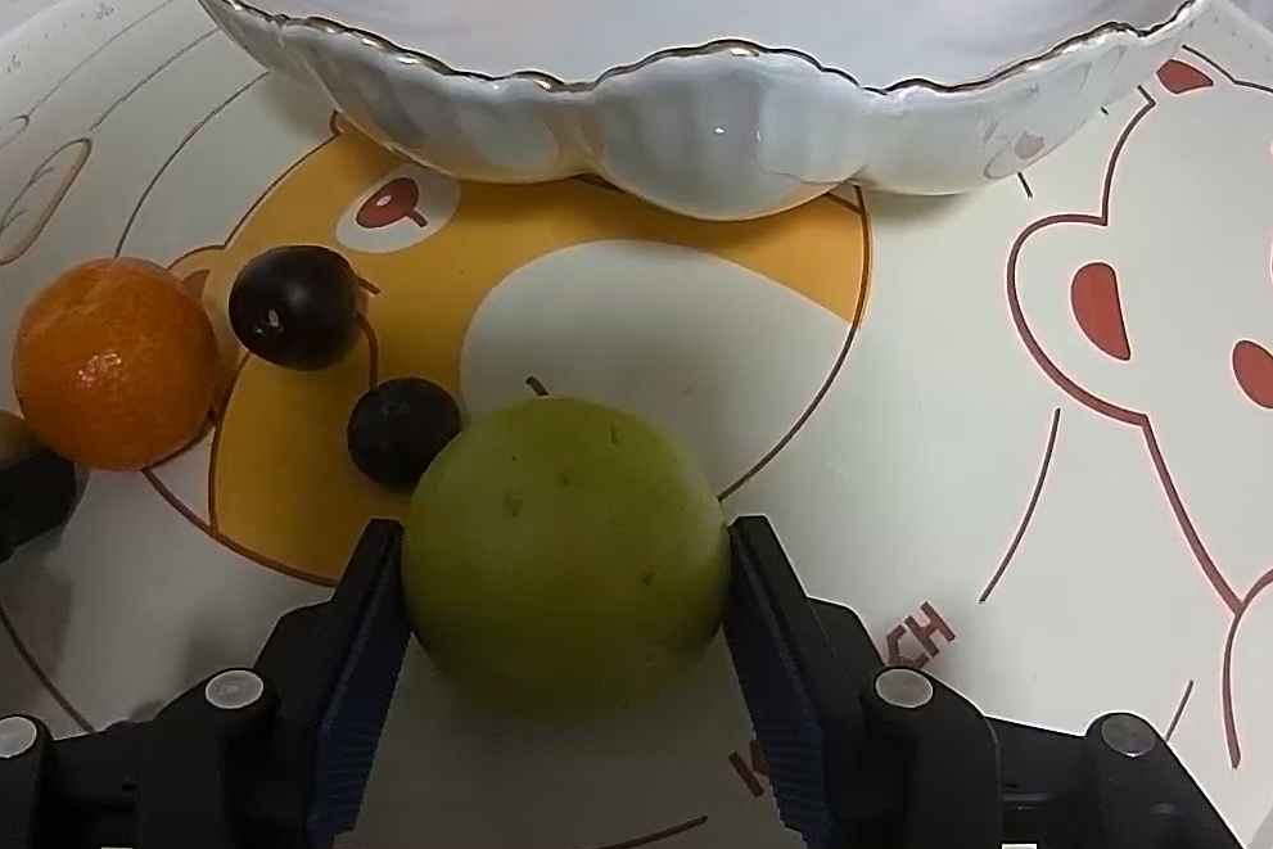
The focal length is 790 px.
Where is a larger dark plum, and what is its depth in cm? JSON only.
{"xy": [298, 307], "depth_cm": 15.0}
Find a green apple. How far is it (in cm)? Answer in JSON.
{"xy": [564, 551], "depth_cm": 9.3}
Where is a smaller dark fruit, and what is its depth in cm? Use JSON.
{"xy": [403, 429], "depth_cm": 14.0}
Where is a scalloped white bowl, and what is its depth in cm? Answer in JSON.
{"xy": [684, 114], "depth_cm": 10.9}
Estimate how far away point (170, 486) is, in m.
0.150
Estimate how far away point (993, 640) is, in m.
0.118
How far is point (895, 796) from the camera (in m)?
0.061
